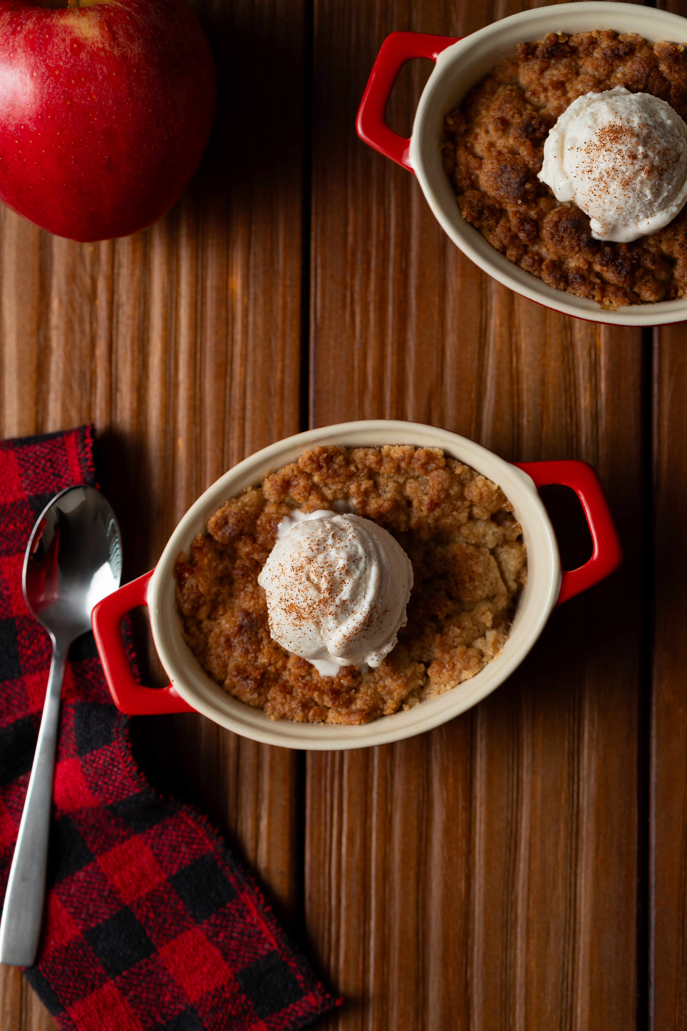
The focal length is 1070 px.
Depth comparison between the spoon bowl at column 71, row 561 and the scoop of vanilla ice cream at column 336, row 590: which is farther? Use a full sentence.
Of the spoon bowl at column 71, row 561 and the scoop of vanilla ice cream at column 336, row 590, the more remote from the camera is the spoon bowl.
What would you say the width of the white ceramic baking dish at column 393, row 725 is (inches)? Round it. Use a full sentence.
The width across the white ceramic baking dish at column 393, row 725 works out to 4 inches.
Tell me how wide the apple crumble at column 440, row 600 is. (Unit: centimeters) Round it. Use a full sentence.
The width across the apple crumble at column 440, row 600 works out to 9 centimeters.
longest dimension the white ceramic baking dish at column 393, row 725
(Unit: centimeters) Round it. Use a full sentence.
A ruler laid along the white ceramic baking dish at column 393, row 725 would read about 16 centimeters.
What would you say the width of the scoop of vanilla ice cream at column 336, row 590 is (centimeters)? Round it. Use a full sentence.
To grasp the scoop of vanilla ice cream at column 336, row 590, the gripper must open about 5 centimeters.
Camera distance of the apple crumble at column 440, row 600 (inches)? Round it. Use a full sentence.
The range from the camera to the apple crumble at column 440, row 600 is 13 inches.
